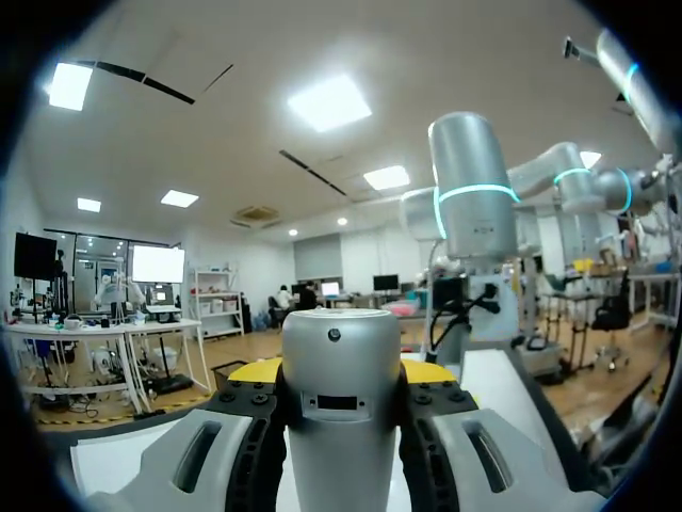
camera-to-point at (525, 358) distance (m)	1.3
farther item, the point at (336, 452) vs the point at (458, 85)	point at (458, 85)
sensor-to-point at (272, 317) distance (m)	5.2
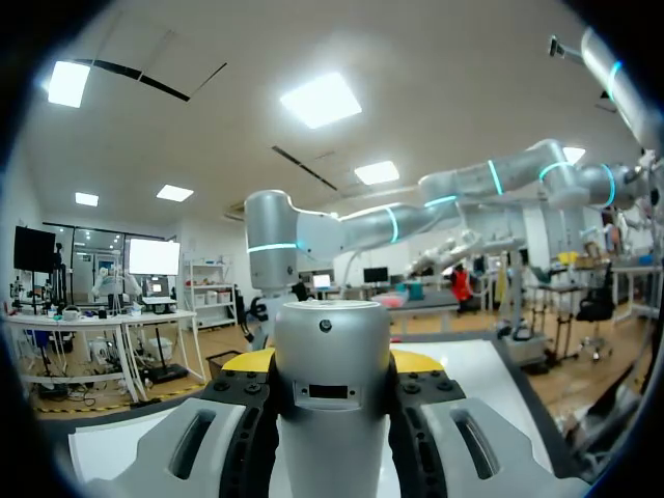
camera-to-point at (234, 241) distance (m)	5.3
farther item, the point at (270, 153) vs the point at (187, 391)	point at (270, 153)
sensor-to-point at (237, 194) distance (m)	3.6
